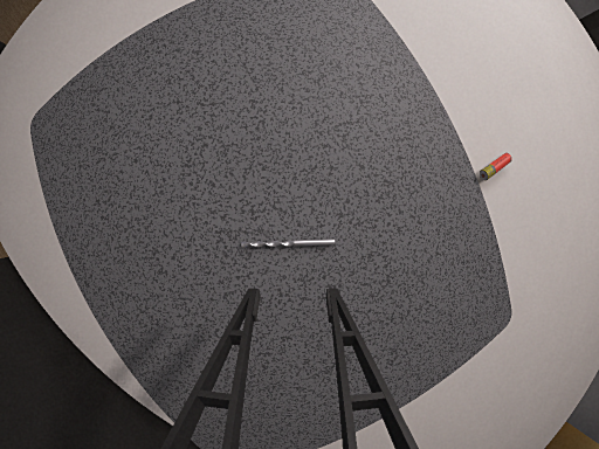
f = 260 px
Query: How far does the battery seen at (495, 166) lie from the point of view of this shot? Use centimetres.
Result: 18.6
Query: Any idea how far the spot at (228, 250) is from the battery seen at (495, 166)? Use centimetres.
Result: 23.3
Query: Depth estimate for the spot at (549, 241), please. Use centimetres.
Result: 21.2
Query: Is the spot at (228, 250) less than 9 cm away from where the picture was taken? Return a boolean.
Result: False
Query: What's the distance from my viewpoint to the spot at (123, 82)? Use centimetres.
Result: 16.1
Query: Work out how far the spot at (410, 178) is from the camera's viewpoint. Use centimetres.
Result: 18.8
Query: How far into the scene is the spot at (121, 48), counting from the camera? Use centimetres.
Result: 15.8
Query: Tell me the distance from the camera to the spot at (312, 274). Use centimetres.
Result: 18.4
